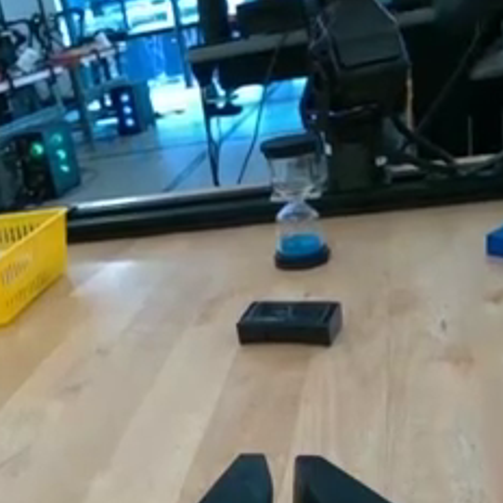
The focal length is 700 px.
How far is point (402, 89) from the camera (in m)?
0.632
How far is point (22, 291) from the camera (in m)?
0.584
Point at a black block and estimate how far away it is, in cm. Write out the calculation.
Pixel: (287, 321)
Edge pixels: (237, 323), (341, 323)
Apparent span = 341 - 237 = 104 px
Actual span ≈ 6.6 cm
Depth = focal length × actual span / apparent span = 700 × 6.6 / 104 = 44.4 cm
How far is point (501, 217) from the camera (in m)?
0.587
